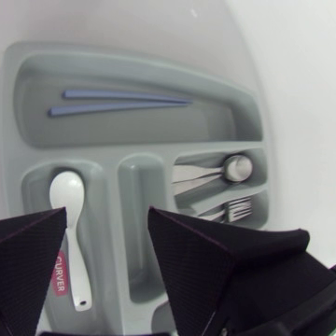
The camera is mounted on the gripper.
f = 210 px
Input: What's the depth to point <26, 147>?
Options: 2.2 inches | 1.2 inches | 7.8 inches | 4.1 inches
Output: 4.1 inches
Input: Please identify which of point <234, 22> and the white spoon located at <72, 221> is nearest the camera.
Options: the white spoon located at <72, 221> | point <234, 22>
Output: the white spoon located at <72, 221>
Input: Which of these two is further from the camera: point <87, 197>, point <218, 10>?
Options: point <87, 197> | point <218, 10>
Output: point <218, 10>
